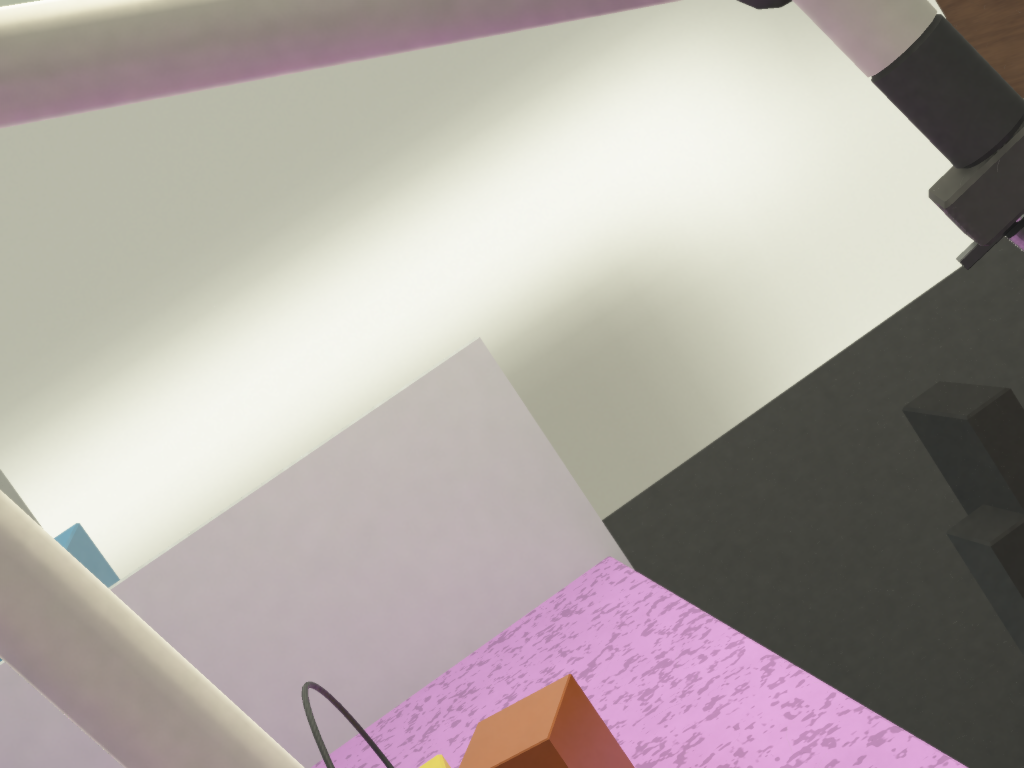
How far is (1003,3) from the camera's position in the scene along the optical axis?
2.179 m

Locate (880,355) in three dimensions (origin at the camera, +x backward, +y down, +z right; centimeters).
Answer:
(-518.1, -8.4, 108.8)

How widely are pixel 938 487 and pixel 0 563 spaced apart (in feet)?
11.418

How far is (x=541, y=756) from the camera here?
911 millimetres

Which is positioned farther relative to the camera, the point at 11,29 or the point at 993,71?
the point at 993,71

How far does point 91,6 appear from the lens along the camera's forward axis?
626mm

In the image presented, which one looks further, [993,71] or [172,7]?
[993,71]

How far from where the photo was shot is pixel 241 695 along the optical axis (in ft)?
4.676

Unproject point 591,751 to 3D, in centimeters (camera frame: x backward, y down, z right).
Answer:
(-94.8, 19.8, 4.3)

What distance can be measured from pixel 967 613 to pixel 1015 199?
254.6cm

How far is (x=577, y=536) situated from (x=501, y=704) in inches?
8.70

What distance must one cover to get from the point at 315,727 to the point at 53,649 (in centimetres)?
34.3

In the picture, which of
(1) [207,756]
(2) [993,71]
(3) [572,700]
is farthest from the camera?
(3) [572,700]

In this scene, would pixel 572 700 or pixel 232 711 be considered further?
pixel 572 700

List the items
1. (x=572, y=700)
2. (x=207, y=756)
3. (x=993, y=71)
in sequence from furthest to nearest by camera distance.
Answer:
(x=572, y=700), (x=993, y=71), (x=207, y=756)

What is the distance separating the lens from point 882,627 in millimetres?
3369

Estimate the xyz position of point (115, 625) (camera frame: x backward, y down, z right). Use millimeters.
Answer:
(-603, 83, -136)

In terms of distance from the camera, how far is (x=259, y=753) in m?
0.618

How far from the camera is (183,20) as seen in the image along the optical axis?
24.98 inches

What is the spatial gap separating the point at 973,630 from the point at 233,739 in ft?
8.808

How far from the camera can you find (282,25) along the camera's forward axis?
0.651 m

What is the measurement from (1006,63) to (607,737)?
5.050 feet

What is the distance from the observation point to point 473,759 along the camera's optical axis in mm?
947
